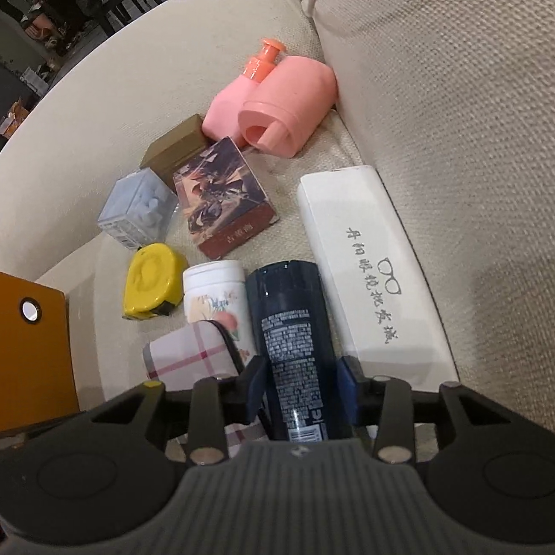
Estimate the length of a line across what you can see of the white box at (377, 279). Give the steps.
Actual size: about 5.3 cm
Endpoints: (327, 297), (419, 266)
Size in the image = sqrt((419 - 327)^2 + (297 - 266)^2) = 97 px
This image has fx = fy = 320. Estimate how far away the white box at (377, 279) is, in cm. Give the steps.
Depth = focal length * actual size / size in the image = 320 * 5.3 / 97 = 17.5 cm
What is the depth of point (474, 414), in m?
0.07
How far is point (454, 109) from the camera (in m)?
0.10
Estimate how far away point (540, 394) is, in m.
0.09
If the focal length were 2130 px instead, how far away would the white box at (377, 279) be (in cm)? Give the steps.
Depth = focal length * actual size / size in the image = 2130 * 5.3 / 97 = 116.4 cm
